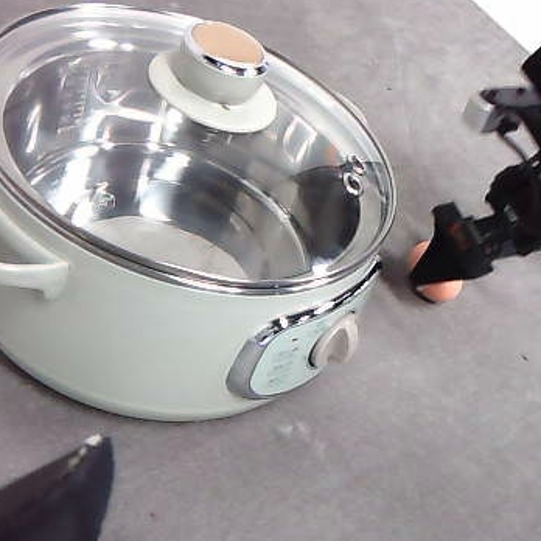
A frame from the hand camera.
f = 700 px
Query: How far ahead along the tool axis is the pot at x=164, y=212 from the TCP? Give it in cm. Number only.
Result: 40.0
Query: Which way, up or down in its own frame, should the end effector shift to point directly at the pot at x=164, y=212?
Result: down
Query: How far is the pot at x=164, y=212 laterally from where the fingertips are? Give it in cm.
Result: left: 14.0
